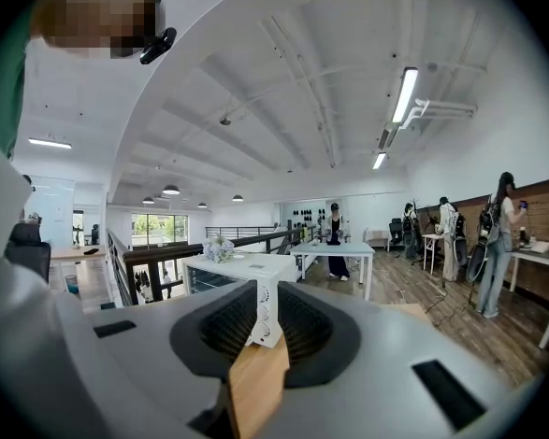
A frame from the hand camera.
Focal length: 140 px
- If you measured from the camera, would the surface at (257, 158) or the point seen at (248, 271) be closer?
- Comparing the surface at (257, 158) and the point seen at (248, 271), the smaller distance from the camera belongs to the point seen at (248, 271).
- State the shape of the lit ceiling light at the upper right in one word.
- Rectangular
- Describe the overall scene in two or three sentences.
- A wide fisheye view shows a bright, open indoor workspace with white walls and a white ceiling. Several people stand near tables, some of them wearing gear on their backs, and a railing runs along the left of the middle area. Part of a gripper fills the foreground.
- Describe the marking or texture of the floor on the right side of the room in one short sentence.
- The floor has a brown wood-plank pattern.
